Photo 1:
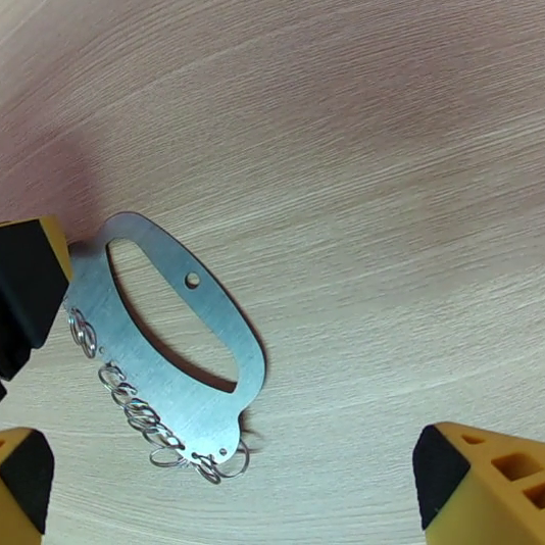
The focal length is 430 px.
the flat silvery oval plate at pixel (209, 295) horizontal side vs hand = Left.
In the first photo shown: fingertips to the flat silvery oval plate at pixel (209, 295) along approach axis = 0.115 metres.
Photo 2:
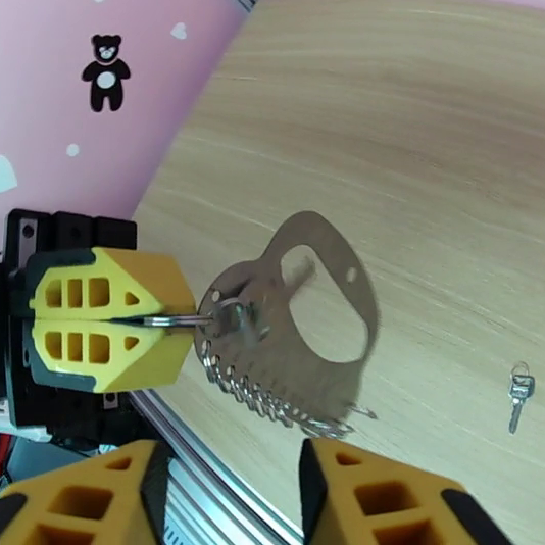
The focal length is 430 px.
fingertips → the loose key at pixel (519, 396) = 0.338 metres.
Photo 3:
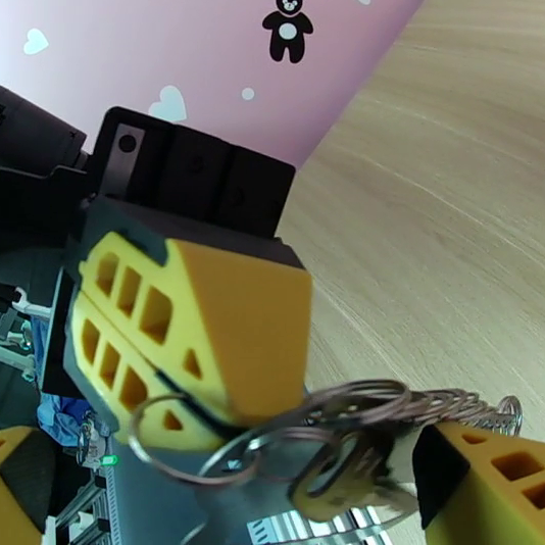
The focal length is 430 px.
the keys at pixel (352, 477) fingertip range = 0.027 metres.
